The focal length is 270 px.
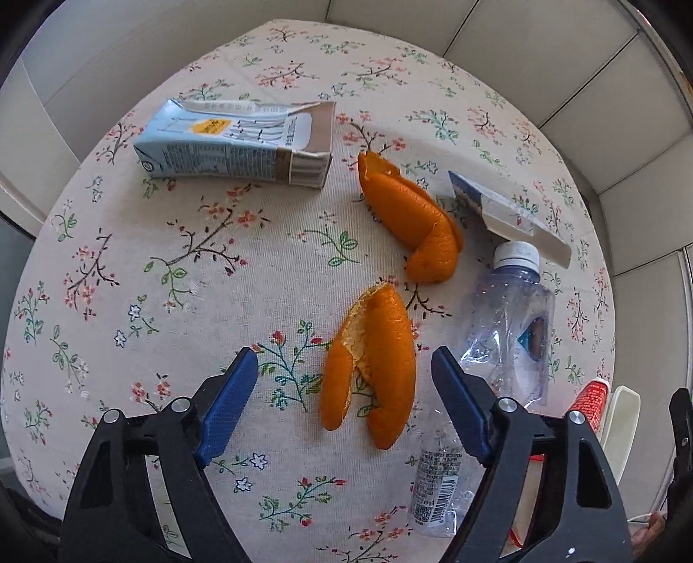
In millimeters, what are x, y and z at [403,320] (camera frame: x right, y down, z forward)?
(28, 18, 127)

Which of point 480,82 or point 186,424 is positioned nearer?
point 186,424

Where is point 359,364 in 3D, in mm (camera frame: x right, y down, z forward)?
(7, 41, 133)

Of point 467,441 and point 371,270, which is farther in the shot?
point 371,270

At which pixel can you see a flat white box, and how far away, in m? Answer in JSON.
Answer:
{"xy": [511, 216], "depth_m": 0.132}

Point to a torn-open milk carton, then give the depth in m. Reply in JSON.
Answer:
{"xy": [234, 144], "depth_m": 0.115}

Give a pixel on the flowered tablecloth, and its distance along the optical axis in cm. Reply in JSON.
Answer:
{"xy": [243, 242], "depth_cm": 13.8}

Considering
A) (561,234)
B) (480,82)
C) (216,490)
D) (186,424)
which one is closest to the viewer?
(186,424)

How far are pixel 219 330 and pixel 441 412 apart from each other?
0.436 feet

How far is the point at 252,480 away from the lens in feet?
0.347

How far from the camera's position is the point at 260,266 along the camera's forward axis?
0.448 ft

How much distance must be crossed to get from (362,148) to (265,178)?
0.242ft

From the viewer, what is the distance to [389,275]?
0.153m

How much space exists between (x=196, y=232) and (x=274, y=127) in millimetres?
75

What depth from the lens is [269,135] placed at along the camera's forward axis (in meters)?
0.127

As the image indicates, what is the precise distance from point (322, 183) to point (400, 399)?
124 mm

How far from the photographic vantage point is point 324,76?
182 mm

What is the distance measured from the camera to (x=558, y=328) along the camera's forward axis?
0.585 ft

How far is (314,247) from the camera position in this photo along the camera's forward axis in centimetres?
14.6

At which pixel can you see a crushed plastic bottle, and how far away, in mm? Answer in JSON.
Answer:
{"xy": [506, 328], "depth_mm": 120}

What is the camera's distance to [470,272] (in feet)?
0.546
